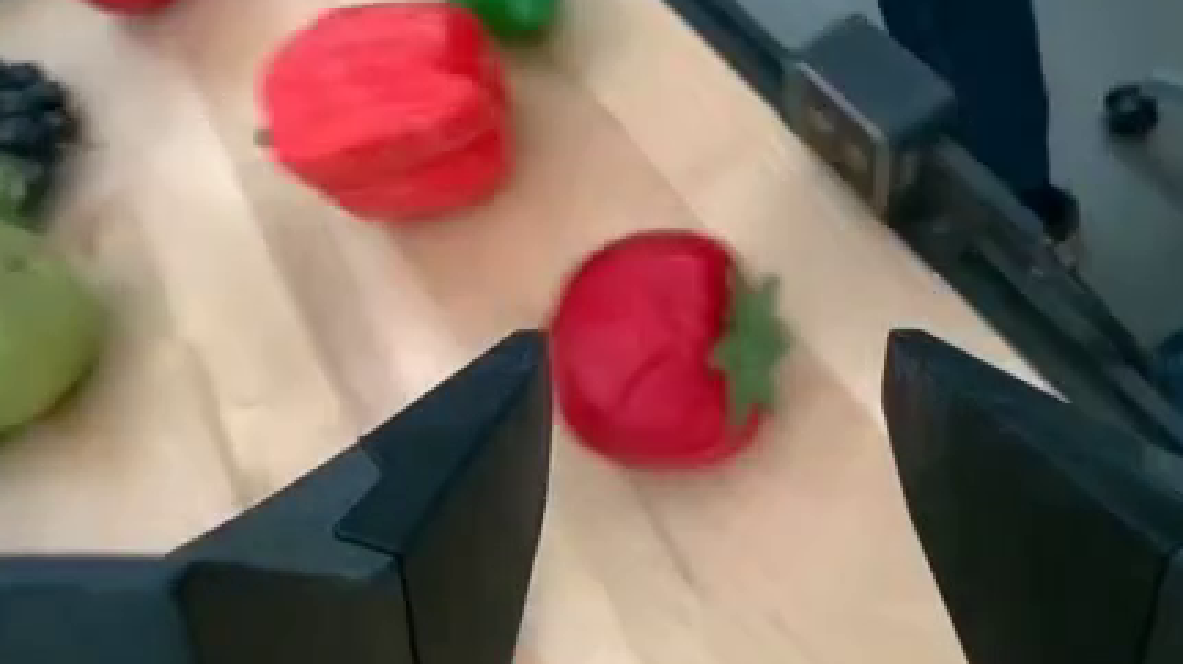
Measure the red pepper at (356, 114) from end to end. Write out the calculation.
True size ≈ 7.9 cm
Endpoints: (269, 123), (504, 100)
Size in the image = √((504 − 269)² + (123 − 100)²) = 236 px
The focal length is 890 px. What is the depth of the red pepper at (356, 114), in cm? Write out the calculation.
Depth = focal length × true size ÷ size in the image = 890 × 7.9 ÷ 236 = 29.8 cm
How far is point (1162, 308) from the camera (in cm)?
92.8
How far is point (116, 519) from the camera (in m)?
0.316
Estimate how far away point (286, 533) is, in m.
0.060
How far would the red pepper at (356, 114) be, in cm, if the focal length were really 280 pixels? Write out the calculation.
Depth = focal length × true size ÷ size in the image = 280 × 7.9 ÷ 236 = 9.4 cm
